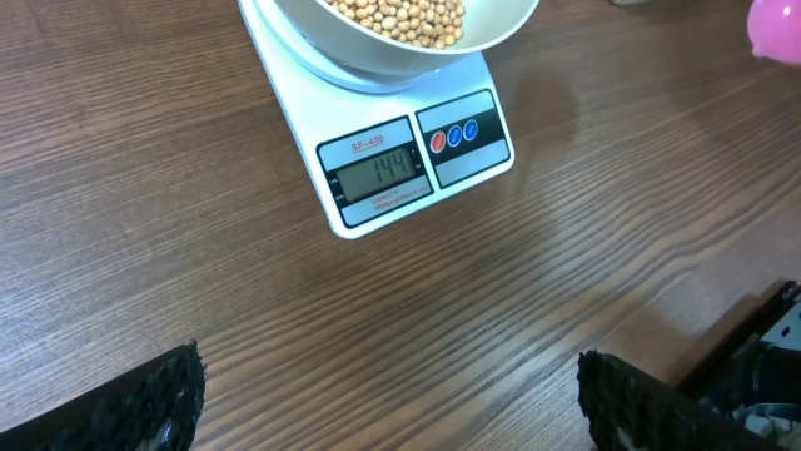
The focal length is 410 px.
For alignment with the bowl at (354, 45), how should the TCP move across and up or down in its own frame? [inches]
left by 0.8, up by 2.5

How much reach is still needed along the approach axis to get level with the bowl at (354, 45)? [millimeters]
138

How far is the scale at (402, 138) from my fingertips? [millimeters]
194

